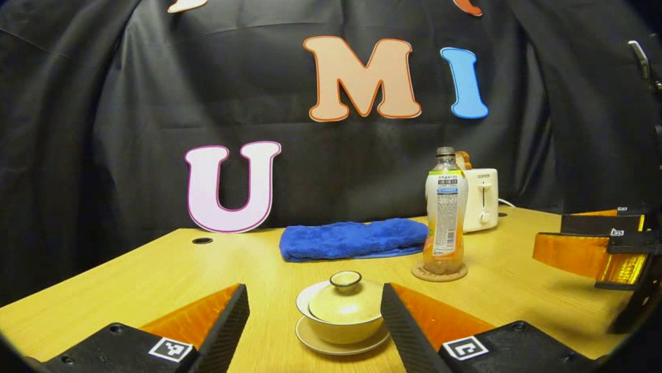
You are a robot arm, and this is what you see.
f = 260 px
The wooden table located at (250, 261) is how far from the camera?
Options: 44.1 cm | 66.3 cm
44.1 cm
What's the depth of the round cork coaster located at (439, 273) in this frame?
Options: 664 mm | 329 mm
329 mm
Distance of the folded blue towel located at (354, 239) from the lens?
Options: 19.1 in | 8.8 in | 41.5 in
19.1 in
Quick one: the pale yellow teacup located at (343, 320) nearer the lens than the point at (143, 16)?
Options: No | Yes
Yes
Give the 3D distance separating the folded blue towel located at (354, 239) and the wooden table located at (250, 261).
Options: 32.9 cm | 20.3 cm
20.3 cm
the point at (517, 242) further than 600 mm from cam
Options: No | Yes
No
